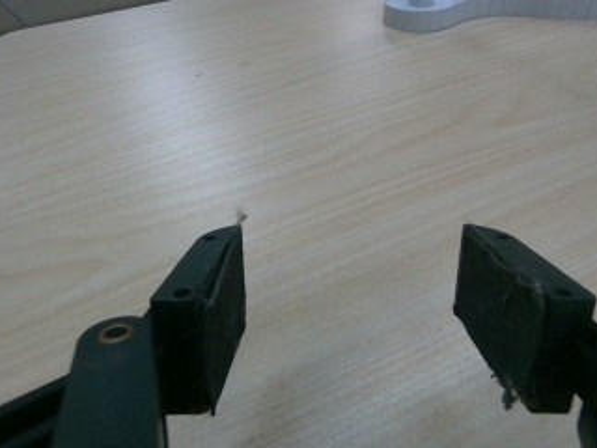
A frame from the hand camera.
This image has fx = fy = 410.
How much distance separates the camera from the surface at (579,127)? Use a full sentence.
Measured from the camera, the surface at (579,127) is 7.9 inches away.
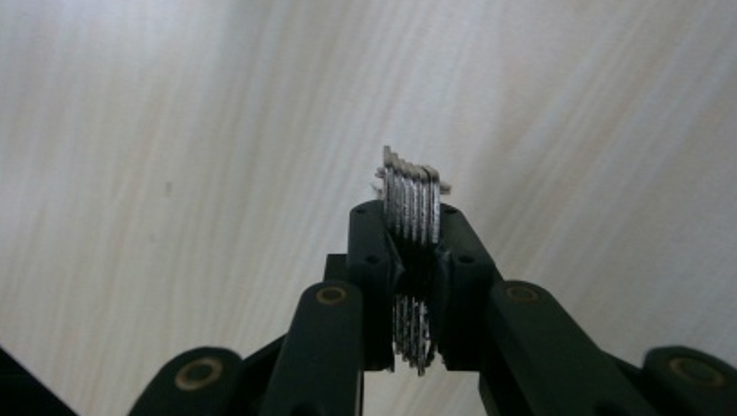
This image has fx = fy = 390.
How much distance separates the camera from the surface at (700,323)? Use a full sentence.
Measured from the camera, the surface at (700,323) is 5.6 inches away.
